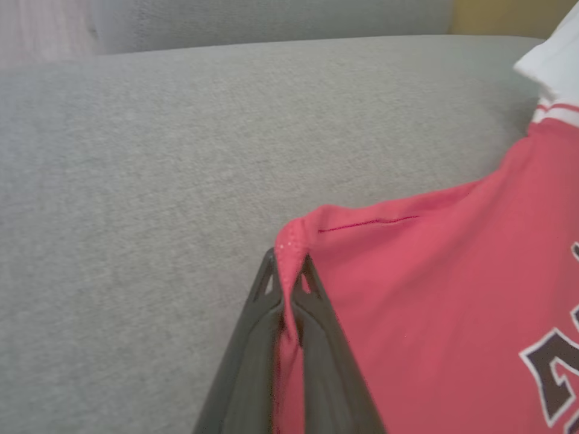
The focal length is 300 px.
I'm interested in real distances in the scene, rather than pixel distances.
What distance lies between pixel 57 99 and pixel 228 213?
4.99 inches

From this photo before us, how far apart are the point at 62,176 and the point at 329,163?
0.145 meters

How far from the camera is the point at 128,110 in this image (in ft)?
0.576

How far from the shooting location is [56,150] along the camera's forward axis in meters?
0.152

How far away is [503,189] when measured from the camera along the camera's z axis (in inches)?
7.21

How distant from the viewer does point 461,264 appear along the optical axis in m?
0.146

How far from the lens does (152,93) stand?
18.7cm

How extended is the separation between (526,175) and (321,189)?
136 millimetres

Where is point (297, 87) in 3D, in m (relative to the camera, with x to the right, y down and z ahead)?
(0.006, -0.095, 0.218)

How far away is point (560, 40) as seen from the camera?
0.716 feet

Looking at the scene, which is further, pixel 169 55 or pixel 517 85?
pixel 517 85

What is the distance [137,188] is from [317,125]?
119 millimetres

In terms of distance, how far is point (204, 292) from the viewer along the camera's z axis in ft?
0.434

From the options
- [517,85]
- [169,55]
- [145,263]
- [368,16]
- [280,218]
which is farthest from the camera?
[368,16]

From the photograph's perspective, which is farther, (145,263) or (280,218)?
(280,218)

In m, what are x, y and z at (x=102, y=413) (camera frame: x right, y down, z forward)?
(-0.070, 0.074, 0.104)

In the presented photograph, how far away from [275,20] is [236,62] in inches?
8.50

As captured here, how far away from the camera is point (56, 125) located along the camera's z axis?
0.526 ft

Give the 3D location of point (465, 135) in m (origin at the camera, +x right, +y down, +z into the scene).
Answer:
(0.136, -0.063, 0.231)

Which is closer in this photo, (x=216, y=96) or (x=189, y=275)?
(x=189, y=275)

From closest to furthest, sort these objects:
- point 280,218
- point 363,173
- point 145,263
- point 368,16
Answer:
point 145,263 → point 280,218 → point 363,173 → point 368,16

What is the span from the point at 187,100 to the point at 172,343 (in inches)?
5.75

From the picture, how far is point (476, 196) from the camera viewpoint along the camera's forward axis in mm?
175
